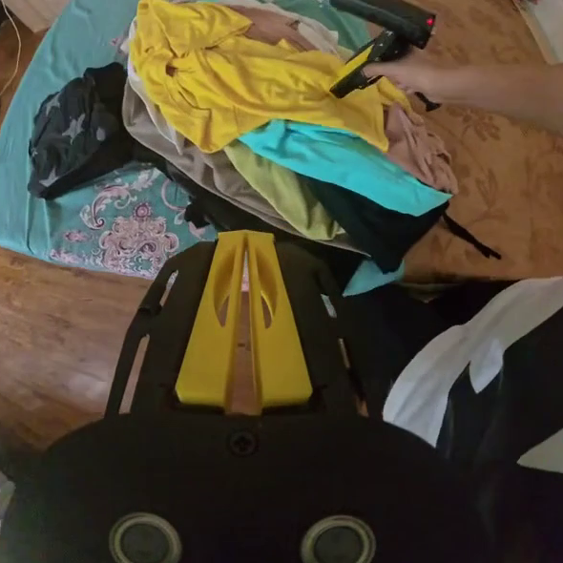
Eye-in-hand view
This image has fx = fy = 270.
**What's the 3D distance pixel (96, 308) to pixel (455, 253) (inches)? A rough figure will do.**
Around 71 in.

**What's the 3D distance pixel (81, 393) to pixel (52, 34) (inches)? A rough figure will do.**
Around 84 in.

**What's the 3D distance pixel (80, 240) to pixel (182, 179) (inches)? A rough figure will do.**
Around 15 in.

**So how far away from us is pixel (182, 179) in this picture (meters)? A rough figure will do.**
That's 0.65 m.

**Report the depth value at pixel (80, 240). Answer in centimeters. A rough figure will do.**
The camera is 66 cm from pixel (80, 240).

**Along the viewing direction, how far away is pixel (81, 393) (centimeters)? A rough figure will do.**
Close to 144 cm.

